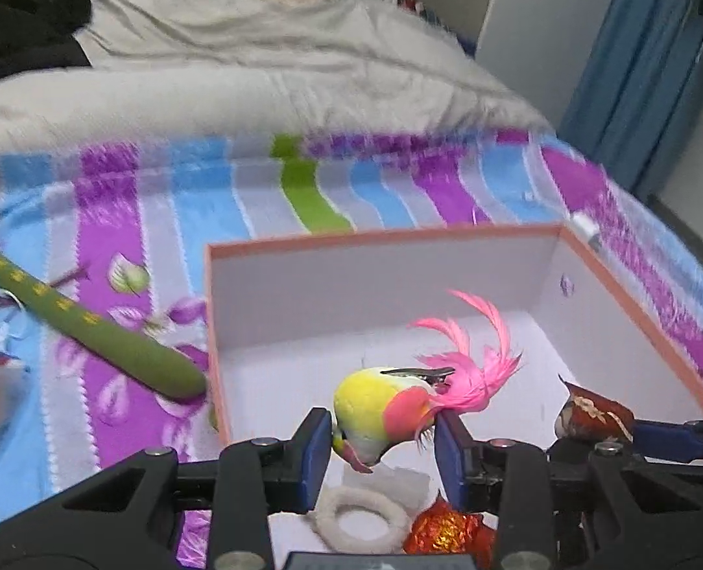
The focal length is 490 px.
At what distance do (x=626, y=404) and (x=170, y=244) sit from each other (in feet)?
1.584

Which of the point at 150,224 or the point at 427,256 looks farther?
the point at 150,224

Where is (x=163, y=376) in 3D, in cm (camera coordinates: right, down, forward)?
(-15.4, 7.3, 37.0)

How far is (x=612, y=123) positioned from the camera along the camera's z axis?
1.999 meters

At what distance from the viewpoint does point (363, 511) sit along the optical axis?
32.0 cm

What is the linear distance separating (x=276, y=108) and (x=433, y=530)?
1.816 ft

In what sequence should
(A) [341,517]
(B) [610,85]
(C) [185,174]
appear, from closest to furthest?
1. (A) [341,517]
2. (C) [185,174]
3. (B) [610,85]

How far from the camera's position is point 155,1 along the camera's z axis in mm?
814

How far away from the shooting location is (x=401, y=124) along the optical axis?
0.730 metres

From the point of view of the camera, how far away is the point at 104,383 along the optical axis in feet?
1.208

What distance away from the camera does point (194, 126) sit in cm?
58.2

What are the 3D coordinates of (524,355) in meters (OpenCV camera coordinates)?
(0.174, 0.070, 0.462)

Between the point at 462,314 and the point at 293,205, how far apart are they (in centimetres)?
24.4

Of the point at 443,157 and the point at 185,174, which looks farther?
the point at 443,157

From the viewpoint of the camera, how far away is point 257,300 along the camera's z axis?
390mm

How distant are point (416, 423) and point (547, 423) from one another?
311 mm

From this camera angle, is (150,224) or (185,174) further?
(185,174)

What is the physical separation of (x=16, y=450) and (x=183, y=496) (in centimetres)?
33.2

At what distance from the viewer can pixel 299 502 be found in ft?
0.319

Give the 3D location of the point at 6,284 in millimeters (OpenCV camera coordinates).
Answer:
(-349, -5, 398)

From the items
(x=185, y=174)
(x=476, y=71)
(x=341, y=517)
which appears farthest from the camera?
(x=476, y=71)

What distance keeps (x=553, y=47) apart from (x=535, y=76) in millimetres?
168

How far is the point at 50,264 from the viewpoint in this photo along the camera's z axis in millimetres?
447
